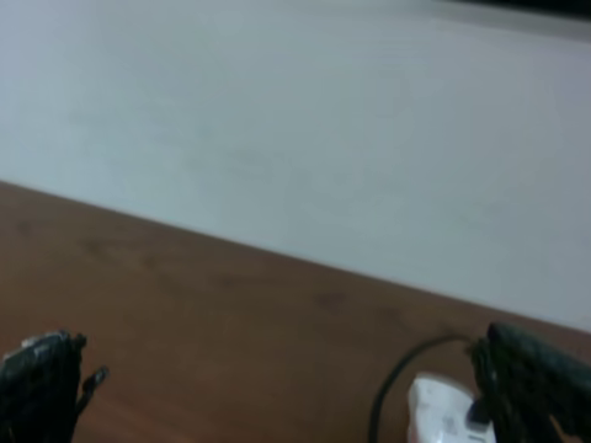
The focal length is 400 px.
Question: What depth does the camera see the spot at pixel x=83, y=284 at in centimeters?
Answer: 49.1

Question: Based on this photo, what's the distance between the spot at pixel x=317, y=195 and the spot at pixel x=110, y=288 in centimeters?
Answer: 30.8

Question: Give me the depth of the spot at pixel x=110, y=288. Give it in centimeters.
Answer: 49.3

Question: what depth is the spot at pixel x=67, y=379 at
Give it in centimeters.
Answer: 8.7

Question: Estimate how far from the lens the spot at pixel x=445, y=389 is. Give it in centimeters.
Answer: 40.9

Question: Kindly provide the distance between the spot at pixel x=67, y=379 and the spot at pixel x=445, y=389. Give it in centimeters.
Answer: 40.1

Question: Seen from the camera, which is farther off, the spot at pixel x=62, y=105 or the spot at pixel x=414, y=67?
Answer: spot at pixel x=62, y=105

